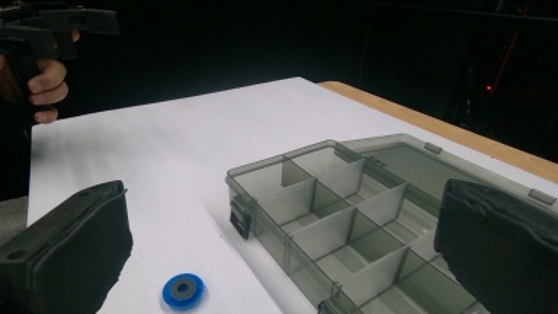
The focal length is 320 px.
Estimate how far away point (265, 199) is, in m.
0.261
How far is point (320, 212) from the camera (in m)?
0.290
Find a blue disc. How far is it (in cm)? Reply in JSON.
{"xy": [182, 290], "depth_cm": 22.7}
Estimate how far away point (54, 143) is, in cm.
42.5
